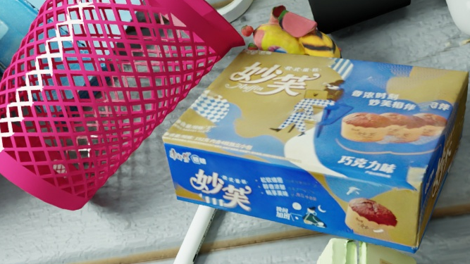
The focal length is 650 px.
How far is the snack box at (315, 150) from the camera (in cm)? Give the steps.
Endpoints: (171, 125), (443, 185)
Real size: about 22.9 cm
Size in the image = sqrt((443 - 171)^2 + (185 - 125)^2) = 279 px
Distance from the camera = focal length * real size / size in the image = 650 * 22.9 / 279 = 53.4 cm
